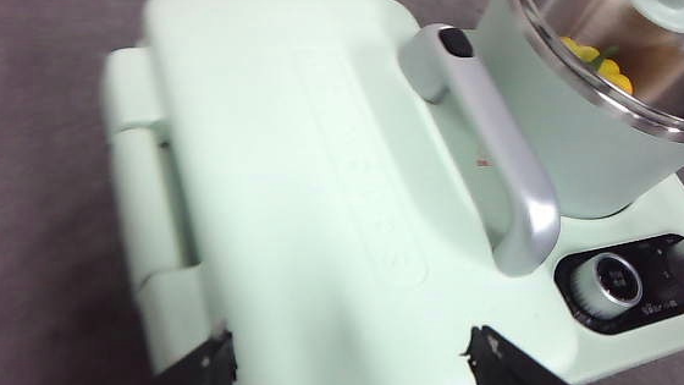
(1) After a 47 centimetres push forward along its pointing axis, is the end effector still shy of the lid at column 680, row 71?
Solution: No.
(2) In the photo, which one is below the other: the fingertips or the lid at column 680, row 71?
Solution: The fingertips.
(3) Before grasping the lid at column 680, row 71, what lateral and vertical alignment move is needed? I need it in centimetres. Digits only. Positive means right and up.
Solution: +21.4, +3.0
